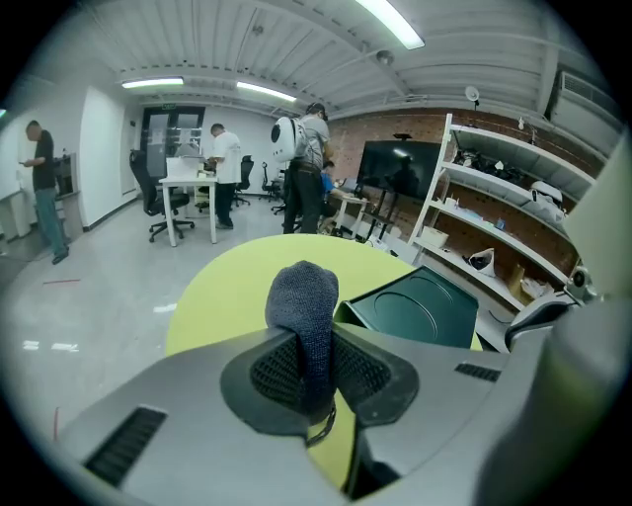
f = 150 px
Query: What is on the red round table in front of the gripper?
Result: The round table is actually yellow-green, and there is a dark green tray-like object on it.
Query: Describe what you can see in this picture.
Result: A gripper holds a dark knitted item over a yellow-green round table in a bright workspace, with several people, desks, office chairs, a large screen and white shelves in the background.
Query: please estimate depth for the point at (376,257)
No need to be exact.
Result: 47cm.
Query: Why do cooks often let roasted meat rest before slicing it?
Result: Resting helps the meat keep more of its juices when it is cut.
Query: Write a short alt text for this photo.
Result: Gripper holding dark fabric in a busy workspace
